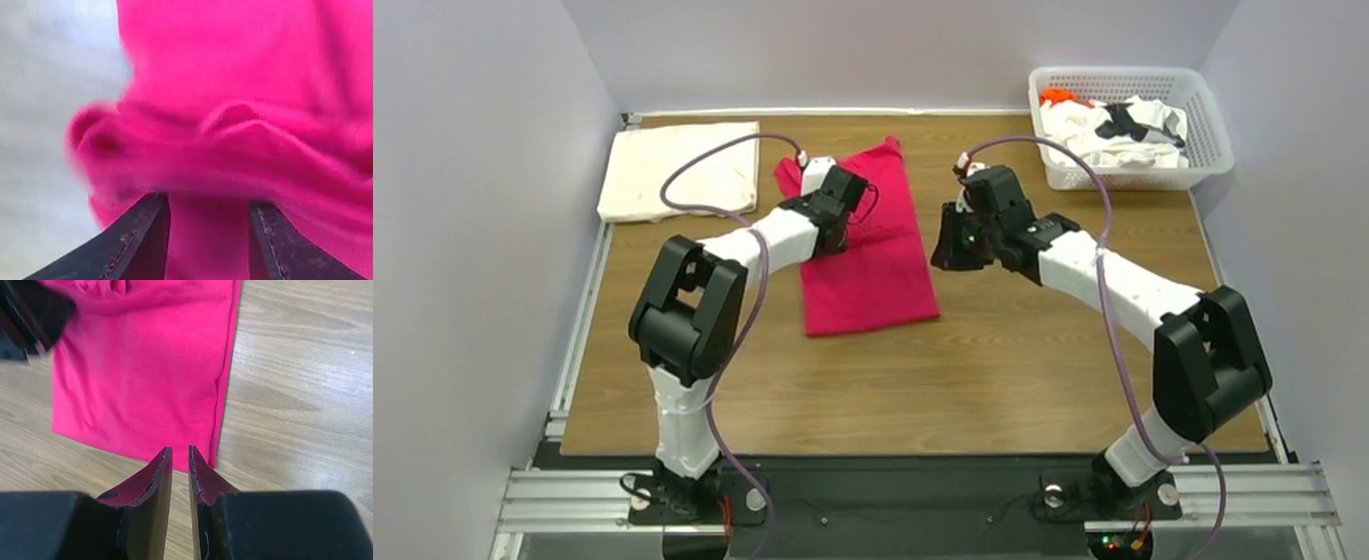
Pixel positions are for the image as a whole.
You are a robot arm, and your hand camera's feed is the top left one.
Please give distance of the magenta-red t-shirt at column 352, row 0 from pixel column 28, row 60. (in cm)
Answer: about 11.0 centimeters
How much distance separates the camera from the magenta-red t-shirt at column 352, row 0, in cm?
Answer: about 14.9 centimeters
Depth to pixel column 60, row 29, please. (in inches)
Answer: about 7.0 inches
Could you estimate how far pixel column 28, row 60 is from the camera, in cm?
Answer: about 18.1 centimeters
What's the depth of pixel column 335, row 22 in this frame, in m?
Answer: about 0.151 meters
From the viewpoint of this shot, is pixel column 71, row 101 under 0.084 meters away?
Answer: nope
